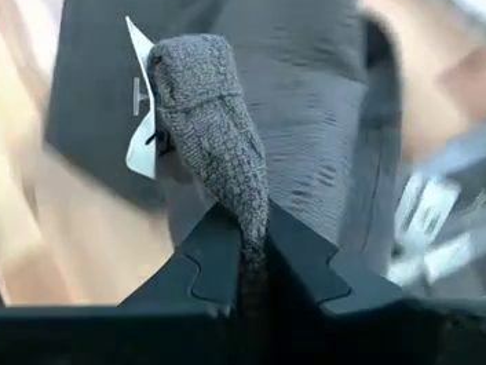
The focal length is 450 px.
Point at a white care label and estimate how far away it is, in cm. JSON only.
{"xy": [428, 199], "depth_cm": 30.8}
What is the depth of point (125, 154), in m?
0.393
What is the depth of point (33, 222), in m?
0.389
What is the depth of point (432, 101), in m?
0.370
